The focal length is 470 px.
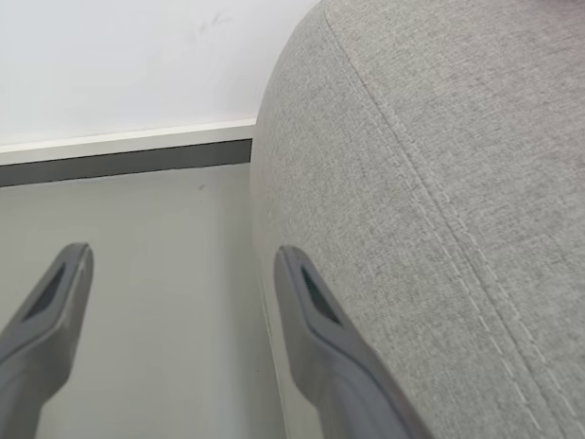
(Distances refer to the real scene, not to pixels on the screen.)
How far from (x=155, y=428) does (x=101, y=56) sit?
427 mm

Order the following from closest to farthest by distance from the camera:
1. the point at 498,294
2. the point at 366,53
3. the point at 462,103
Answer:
1. the point at 498,294
2. the point at 462,103
3. the point at 366,53

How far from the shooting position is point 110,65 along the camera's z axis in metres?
0.539

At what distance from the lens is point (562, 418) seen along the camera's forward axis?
0.127 m

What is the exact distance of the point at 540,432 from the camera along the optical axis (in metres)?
0.128

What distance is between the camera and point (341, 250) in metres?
0.204

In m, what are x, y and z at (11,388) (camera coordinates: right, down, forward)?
(-0.044, 0.027, 0.064)

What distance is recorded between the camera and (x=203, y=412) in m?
0.434

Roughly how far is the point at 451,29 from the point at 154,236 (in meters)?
0.444

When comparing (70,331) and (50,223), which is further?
(50,223)

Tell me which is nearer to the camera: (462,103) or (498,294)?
(498,294)

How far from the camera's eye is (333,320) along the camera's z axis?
0.296ft

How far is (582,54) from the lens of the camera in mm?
199

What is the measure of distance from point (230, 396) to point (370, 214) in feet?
1.049

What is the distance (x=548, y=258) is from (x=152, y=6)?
0.492m

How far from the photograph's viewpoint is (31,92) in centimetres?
53.6

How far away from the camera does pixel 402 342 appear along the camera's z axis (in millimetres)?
164

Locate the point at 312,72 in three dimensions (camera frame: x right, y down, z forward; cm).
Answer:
(1.0, -8.3, 27.0)

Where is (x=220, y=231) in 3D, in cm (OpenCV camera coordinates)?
(-9.3, 1.5, 59.4)

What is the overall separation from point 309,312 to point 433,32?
18.8 cm

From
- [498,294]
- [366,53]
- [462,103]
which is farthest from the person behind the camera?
[366,53]

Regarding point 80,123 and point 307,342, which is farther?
point 80,123

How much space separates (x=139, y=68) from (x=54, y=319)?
21.10 inches
